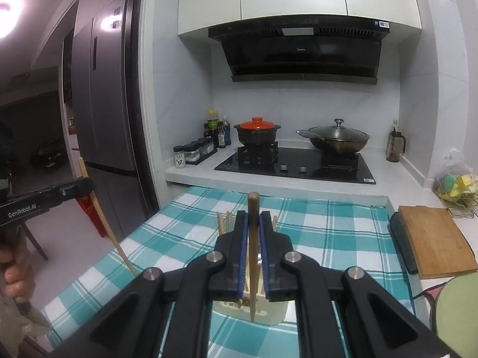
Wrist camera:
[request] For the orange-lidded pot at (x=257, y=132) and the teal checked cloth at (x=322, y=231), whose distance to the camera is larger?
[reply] the orange-lidded pot
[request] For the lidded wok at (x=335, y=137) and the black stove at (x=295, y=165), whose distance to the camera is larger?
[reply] the black stove
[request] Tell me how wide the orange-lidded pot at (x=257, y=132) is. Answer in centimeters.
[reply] about 21 cm
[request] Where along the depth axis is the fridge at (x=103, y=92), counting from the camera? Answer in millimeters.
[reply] about 910 mm
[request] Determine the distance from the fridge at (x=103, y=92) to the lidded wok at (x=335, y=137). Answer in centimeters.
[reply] about 128 cm
